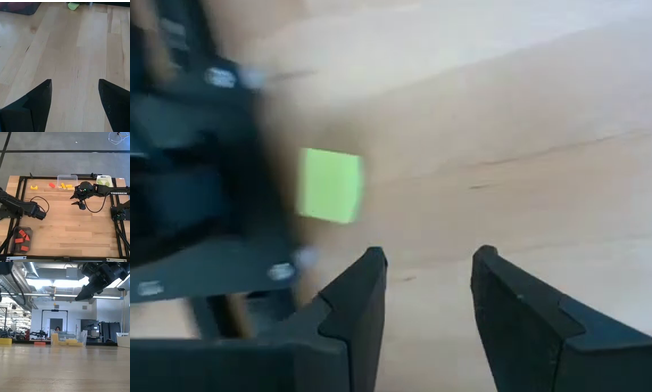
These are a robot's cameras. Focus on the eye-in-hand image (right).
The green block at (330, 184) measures 0.035m across.
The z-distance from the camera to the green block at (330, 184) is 0.189m.
